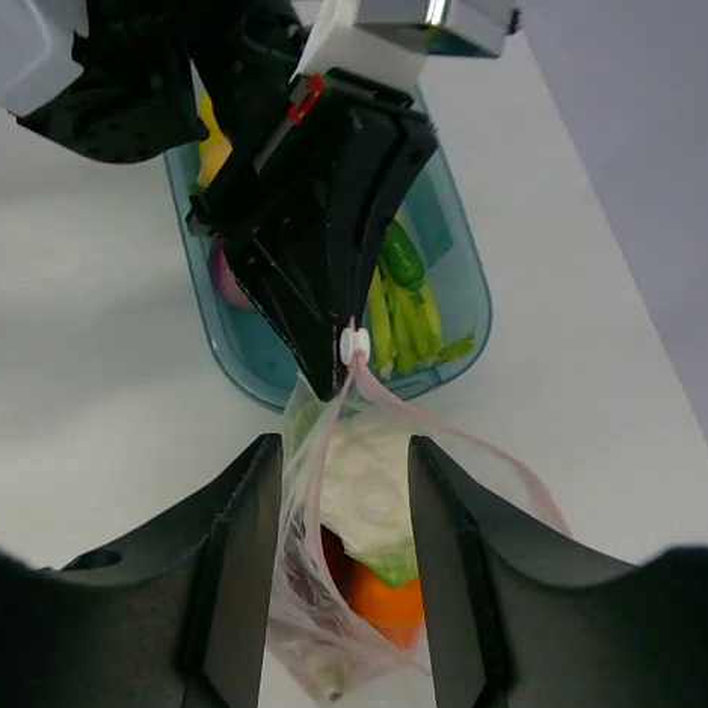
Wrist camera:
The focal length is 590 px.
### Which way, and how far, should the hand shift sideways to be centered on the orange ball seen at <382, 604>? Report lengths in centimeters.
Roughly 2.1 centimeters right for the orange ball seen at <382, 604>.

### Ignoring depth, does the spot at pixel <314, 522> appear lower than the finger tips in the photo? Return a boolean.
True.

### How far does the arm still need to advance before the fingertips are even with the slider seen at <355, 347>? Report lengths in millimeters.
Roughly 92 millimeters ahead of the tips.

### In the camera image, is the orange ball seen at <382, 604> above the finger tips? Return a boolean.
False.

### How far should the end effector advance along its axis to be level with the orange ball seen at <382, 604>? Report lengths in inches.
Looks like 1.5 inches.

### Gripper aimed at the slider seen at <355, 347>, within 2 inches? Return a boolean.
false

